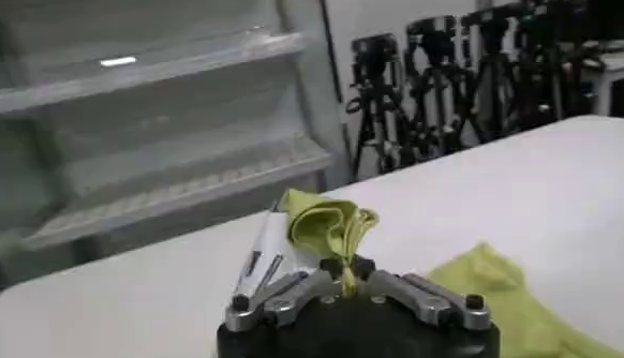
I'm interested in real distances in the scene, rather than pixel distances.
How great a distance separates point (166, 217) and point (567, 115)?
1.646m

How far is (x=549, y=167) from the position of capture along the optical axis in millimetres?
571

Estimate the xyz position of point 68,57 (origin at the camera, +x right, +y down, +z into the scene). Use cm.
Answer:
(-82.0, -41.0, 121.2)

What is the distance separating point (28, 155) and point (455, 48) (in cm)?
167.0

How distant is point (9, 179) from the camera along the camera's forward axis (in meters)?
1.015

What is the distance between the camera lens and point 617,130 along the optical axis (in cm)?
66.2

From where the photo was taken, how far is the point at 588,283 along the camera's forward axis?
1.055 feet

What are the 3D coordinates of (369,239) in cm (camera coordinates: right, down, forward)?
(7.9, 8.3, 48.5)

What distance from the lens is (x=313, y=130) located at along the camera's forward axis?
1.321 meters

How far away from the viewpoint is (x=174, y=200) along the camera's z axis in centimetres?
104.0

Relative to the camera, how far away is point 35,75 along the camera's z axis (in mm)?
1200

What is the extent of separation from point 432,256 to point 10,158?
1.205 meters

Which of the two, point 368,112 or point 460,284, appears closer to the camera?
point 460,284

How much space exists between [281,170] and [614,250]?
84.1cm

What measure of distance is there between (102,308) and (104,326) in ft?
0.150

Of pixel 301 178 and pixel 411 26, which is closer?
pixel 411 26

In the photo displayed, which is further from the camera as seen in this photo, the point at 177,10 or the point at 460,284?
the point at 177,10

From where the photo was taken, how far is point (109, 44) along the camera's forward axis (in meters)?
1.236

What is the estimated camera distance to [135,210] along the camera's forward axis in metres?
1.024

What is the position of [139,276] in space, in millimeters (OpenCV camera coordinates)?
(-251, 142, 525)

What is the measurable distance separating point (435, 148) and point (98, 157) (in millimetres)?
1239
